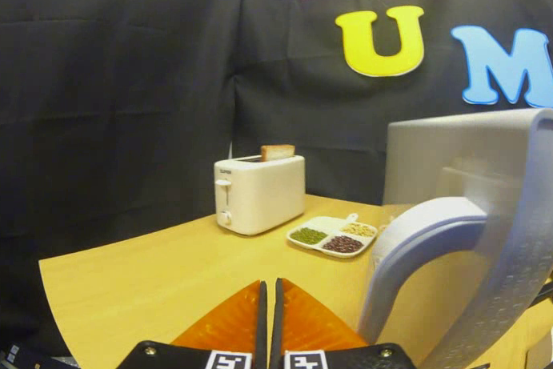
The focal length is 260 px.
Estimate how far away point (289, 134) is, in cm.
89.3
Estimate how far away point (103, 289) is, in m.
0.294
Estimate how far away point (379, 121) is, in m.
0.729
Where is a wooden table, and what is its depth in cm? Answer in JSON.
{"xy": [142, 281], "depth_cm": 33.4}
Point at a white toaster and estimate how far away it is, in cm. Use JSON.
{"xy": [258, 194], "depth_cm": 51.2}
